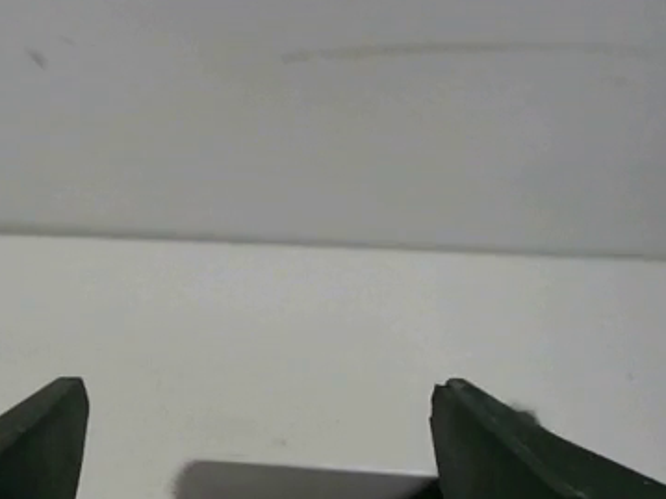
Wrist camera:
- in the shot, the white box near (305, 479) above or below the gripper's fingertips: below
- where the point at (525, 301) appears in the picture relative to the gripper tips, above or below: above
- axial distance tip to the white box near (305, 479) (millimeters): 26
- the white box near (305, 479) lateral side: right
